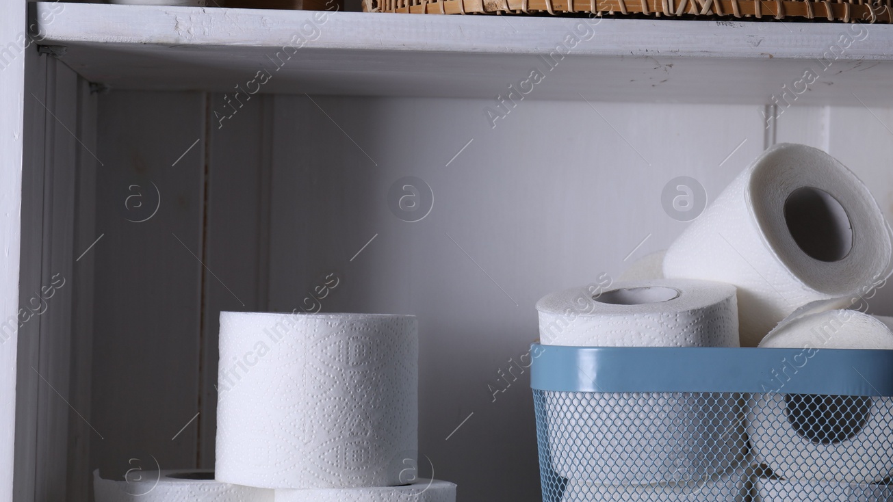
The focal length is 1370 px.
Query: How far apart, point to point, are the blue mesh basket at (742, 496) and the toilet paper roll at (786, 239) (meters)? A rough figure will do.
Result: 0.15
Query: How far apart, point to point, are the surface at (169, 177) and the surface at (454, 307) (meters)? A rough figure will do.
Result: 0.20
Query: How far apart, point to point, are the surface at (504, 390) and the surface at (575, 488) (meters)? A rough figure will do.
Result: 0.17
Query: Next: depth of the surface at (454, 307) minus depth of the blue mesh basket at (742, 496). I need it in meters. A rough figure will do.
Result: 0.17
